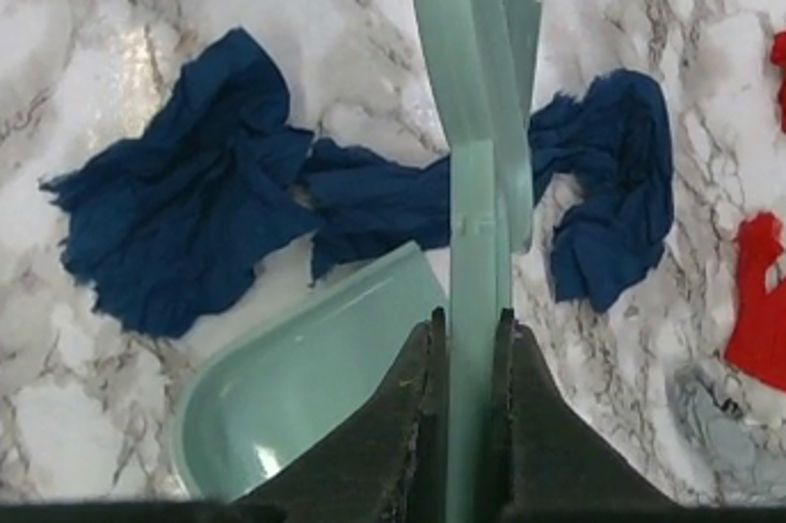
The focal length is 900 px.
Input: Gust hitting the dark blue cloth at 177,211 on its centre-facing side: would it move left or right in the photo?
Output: left
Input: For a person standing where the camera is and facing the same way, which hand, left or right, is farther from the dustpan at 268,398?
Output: right
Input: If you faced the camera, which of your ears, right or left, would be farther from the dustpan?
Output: left
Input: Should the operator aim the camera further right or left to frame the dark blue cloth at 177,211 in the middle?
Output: left
